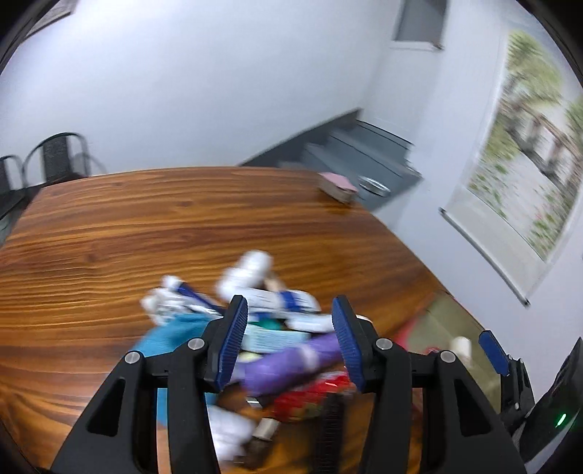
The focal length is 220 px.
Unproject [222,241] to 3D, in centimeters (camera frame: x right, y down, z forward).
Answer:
(-10.7, -0.3, 35.9)

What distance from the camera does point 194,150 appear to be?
151.6 cm

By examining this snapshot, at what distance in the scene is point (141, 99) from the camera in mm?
1073

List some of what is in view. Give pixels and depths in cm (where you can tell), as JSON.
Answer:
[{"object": "red wrapper", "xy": [310, 397], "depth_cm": 17.5}, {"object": "pink-topped small box", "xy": [337, 186], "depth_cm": 58.0}, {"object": "wooden table", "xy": [146, 226], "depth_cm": 33.9}, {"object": "hanging scroll painting", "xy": [528, 139]}, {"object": "purple packet", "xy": [292, 363], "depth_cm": 17.9}, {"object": "teal cloth pouch", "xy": [171, 337], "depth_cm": 15.0}]

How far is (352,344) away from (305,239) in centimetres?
34.1

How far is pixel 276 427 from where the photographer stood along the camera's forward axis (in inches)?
6.17

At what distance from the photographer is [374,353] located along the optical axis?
74 millimetres

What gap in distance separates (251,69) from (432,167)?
1.43 metres

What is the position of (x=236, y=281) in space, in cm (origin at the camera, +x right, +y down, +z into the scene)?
(-6.0, 4.5, 25.8)

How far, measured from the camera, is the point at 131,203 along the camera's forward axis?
1.242 ft

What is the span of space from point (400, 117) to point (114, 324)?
195.2 centimetres

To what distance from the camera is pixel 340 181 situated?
0.60 metres

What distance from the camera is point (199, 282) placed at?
0.931 feet

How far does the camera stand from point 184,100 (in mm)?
1228

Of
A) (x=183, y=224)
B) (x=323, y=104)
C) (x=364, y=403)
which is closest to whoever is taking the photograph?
(x=364, y=403)

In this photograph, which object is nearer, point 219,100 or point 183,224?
point 183,224

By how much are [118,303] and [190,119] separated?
1.58 meters

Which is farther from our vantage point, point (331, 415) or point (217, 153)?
point (217, 153)
